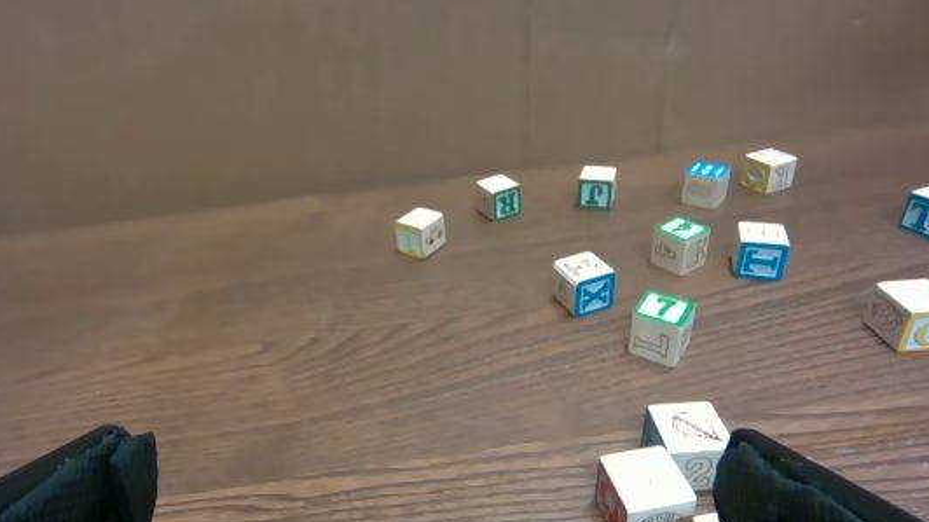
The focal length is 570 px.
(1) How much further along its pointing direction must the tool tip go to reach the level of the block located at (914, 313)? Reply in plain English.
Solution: The fingertips would draw level with the block located at (914, 313) after a forward move of 7.9 inches.
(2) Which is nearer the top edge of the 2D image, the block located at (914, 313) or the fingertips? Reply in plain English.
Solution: The block located at (914, 313) is closer to the top edge than the fingertips.
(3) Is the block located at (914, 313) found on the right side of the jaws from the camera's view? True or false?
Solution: true
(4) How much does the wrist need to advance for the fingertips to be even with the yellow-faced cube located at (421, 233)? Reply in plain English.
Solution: The forward offset of the yellow-faced cube located at (421, 233) from the gripper's fingertips along the gripper's pointing direction is 14.0 inches.
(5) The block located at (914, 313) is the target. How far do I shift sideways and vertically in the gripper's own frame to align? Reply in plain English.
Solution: Aligning the claw with the block located at (914, 313) in the end effector's frame takes 11.0 inches right and 3.7 inches down.
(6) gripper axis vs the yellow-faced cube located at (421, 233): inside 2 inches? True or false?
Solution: false
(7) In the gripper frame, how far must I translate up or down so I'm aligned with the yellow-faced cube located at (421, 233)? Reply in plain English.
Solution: For the arm to point straight at the yellow-faced cube located at (421, 233), its up/down shift in the end effector's frame is 4.4 inches down.
